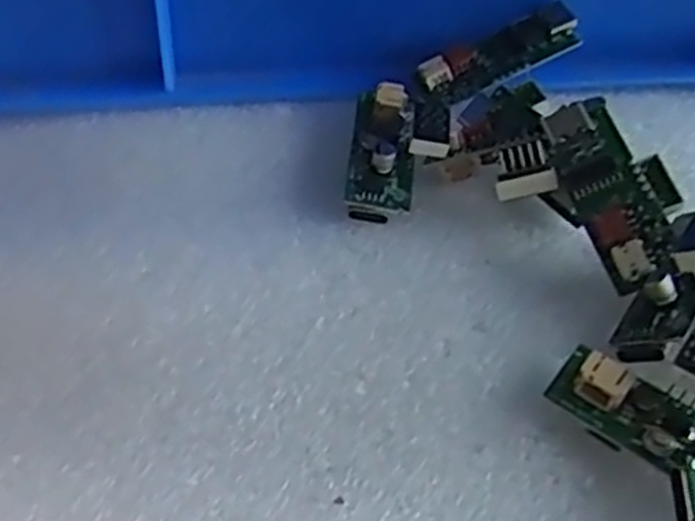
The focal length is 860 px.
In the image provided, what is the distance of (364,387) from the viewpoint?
5.93 inches

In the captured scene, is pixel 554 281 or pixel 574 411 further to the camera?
pixel 554 281

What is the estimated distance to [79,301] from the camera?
0.162 metres

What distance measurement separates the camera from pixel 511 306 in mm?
166

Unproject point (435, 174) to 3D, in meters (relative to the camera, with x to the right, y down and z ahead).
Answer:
(0.019, -0.019, 0.189)

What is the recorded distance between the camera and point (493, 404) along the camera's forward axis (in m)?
0.150

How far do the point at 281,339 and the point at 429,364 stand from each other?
0.027 meters

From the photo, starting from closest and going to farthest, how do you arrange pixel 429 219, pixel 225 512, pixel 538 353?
pixel 225 512, pixel 538 353, pixel 429 219

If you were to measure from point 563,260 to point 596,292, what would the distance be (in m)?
0.012

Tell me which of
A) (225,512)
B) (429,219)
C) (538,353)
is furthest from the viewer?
(429,219)

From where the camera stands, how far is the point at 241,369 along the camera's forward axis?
0.152m

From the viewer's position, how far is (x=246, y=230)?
177mm

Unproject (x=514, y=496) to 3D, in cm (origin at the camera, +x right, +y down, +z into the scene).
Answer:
(2.7, 3.8, 13.9)

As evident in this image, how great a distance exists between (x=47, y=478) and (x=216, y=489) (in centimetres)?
2.7

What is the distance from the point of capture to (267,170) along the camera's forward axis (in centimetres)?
19.0

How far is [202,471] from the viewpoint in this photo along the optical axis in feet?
0.451

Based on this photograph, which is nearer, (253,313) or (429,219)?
(253,313)

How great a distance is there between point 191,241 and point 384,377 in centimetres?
5.0

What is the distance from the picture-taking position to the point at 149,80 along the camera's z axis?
0.676 feet

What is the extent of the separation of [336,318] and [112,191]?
61 mm

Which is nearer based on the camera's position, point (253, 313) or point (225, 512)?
point (225, 512)

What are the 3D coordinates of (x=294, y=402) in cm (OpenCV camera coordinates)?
(-0.9, 2.5, 14.8)
